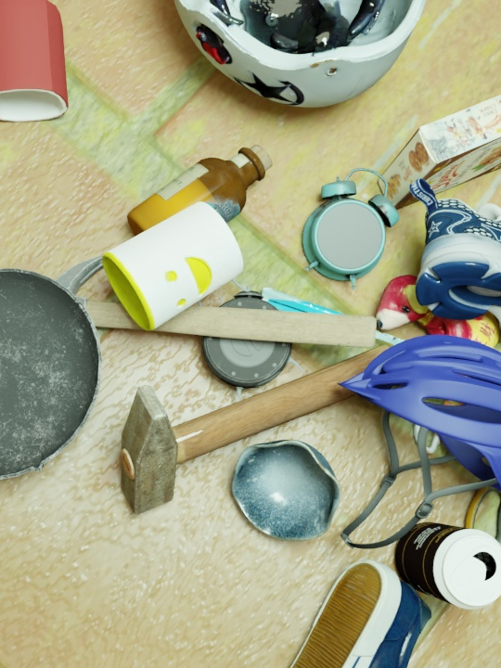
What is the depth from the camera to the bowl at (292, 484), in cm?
83.7
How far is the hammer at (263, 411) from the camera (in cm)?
82.9
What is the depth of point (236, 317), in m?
0.816
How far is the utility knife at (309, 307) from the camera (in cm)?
88.1
